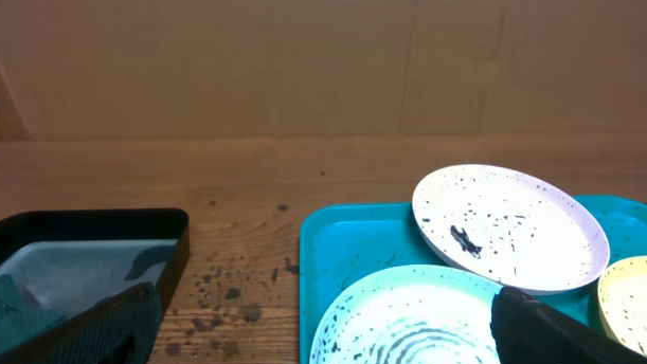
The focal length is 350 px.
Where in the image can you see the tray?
(352,249)

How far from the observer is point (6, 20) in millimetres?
519

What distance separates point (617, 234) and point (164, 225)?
485mm

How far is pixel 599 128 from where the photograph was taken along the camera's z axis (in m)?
0.63

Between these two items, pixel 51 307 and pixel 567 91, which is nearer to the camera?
pixel 51 307

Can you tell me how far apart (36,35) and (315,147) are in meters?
0.47

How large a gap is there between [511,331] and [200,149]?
21.88 inches

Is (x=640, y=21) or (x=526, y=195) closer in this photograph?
(x=526, y=195)

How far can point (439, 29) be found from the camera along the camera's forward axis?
54.3 centimetres

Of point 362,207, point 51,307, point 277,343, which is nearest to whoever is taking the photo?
point 277,343

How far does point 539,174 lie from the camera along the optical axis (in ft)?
1.63

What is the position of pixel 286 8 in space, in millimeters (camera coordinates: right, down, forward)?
(-56, -265, 523)

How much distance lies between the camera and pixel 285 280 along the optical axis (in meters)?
0.32

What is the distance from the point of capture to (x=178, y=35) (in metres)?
0.54

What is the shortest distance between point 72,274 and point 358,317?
0.27 meters

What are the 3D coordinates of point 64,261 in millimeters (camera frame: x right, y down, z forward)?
(-252, 78, 333)

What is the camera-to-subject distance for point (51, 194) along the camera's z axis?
1.488 ft

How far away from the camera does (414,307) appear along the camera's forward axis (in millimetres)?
285
